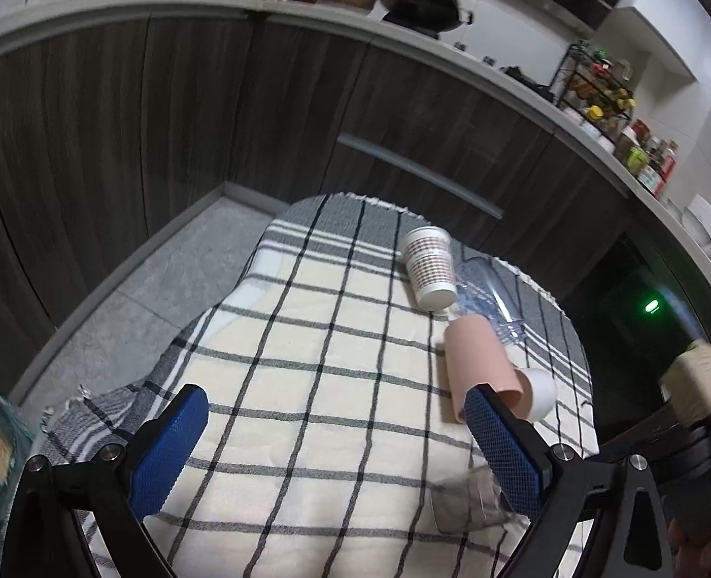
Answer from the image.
<question>Is the distance from the camera to the point at column 595, row 199 greater than the distance to the point at column 429, row 526? Return a boolean.</question>
<answer>True</answer>
<question>Do you have the cloth in sight? Return a boolean.</question>
<answer>True</answer>
<question>Find a patterned paper cup. Give the pixel, then the depth in centimetres.</question>
<answer>column 428, row 273, 38cm</answer>
